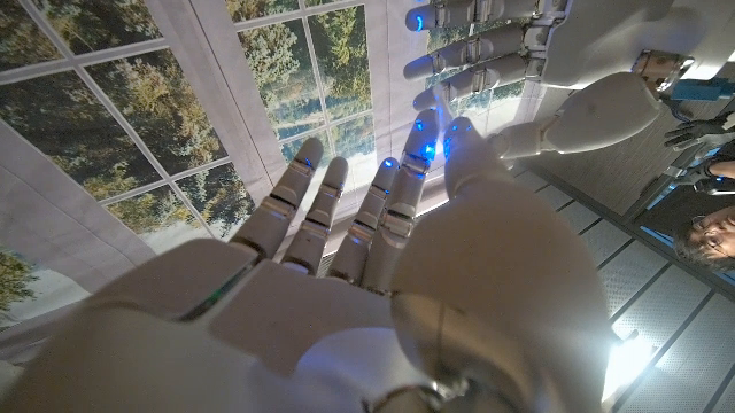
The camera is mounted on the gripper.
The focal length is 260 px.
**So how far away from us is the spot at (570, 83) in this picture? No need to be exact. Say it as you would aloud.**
one hundred ninety-two millimetres

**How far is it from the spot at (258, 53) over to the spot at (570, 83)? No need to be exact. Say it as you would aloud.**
four hundred fifty-six millimetres

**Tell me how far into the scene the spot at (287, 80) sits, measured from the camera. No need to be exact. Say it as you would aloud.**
four hundred eighty-eight millimetres

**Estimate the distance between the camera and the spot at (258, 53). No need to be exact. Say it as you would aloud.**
four hundred forty-two millimetres

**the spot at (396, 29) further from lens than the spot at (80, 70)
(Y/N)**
Y

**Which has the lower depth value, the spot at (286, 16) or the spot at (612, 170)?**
the spot at (286, 16)

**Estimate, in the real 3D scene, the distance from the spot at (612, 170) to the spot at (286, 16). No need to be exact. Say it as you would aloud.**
two thousand ninety-two millimetres

